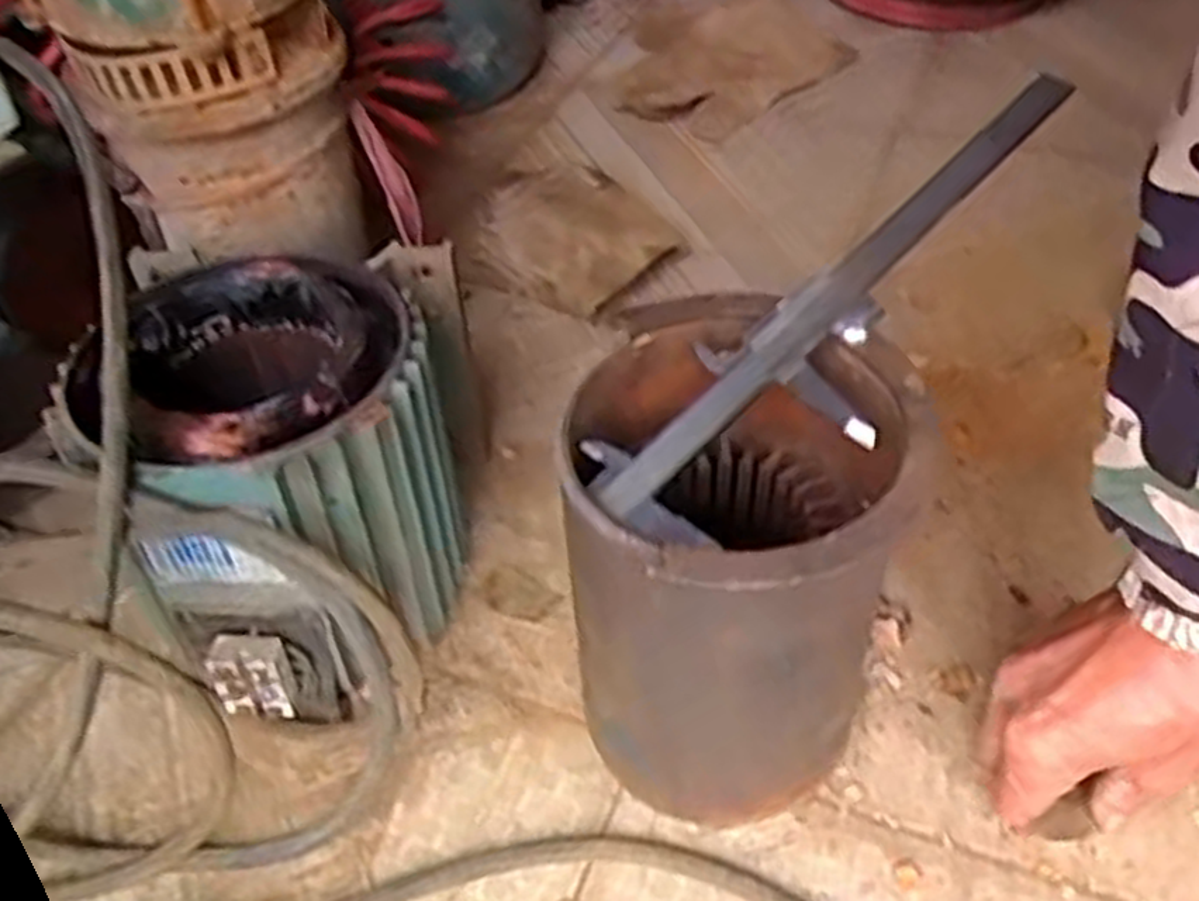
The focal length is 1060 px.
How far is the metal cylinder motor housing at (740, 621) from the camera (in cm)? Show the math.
Opposite edges: (747, 292), (747, 821)
Real span ≈ 21.9 cm
Span in pixels = 821 - 292 = 529 px
Depth = focal length * real span / span in pixels = 1060 * 21.9 / 529 = 43.9 cm
